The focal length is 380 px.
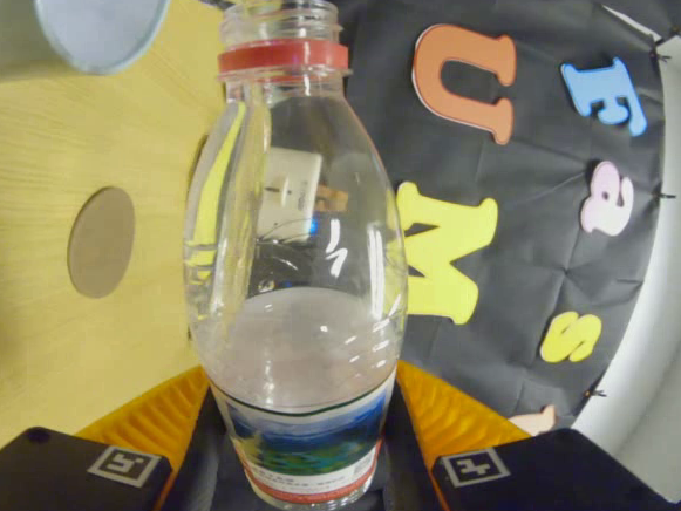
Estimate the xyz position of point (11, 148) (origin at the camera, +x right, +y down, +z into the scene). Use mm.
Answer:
(-216, -75, 175)

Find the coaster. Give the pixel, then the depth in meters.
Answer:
[101, 240], 0.324 meters

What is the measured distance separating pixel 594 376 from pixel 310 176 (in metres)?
1.570

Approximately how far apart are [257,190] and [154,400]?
8.8 cm

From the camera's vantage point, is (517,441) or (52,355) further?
(52,355)

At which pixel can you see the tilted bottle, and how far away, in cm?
(294, 247), 8.5 cm

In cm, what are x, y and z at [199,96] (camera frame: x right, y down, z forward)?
(-19.8, -25.6, 47.6)

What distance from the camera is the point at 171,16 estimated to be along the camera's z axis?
0.326 m

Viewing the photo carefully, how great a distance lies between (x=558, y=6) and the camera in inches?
32.72

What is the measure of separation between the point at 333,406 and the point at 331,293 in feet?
0.125

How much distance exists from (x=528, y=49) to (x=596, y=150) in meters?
0.415

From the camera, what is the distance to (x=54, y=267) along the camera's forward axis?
257 mm

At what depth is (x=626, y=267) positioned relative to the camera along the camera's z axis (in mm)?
1093

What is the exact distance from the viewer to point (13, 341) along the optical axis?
20.9 centimetres

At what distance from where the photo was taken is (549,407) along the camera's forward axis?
113.0 centimetres

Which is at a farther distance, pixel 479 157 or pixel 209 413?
pixel 479 157

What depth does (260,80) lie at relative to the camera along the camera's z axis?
8.1 centimetres

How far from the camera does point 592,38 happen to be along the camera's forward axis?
0.897 meters

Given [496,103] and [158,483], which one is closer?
[158,483]
